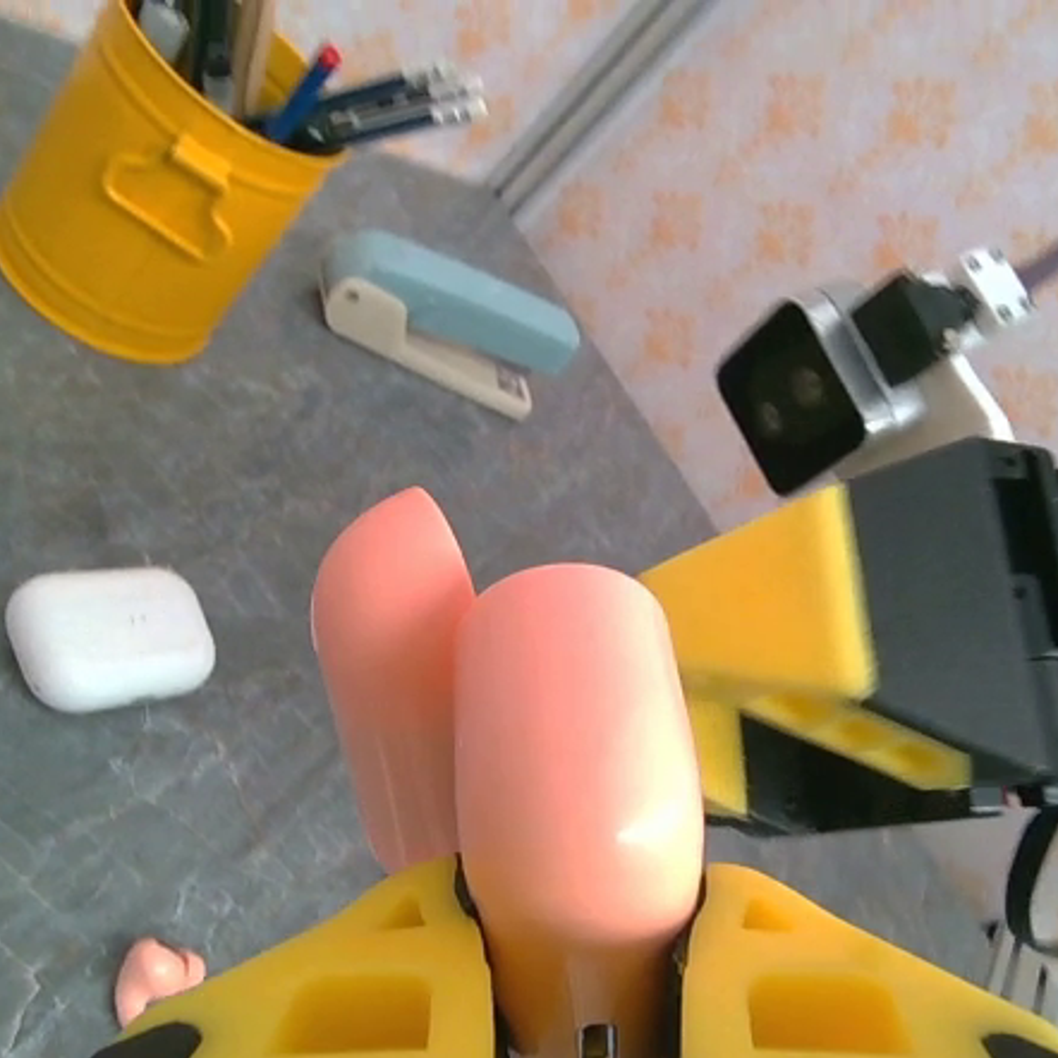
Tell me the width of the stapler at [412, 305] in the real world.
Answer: 6.4 centimeters.
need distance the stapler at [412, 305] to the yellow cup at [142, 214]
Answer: 18.2 centimeters.
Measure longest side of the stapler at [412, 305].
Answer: 14.7 centimeters.
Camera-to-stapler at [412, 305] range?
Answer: 49.8 centimeters.
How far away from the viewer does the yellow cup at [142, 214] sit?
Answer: 33.0 centimeters.
